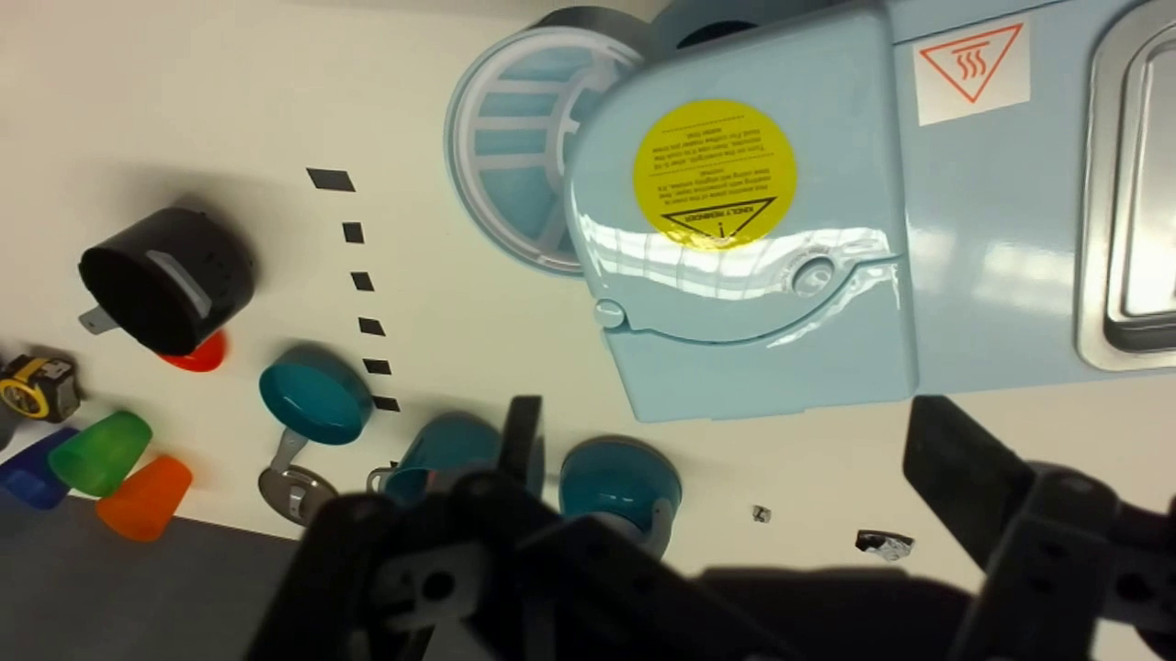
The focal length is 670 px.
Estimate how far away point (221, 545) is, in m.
1.48
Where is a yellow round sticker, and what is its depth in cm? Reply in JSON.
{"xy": [717, 162], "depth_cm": 26.4}
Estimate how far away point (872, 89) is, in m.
0.24
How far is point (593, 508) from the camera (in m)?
0.65
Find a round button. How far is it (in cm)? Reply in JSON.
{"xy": [814, 274], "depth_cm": 28.2}
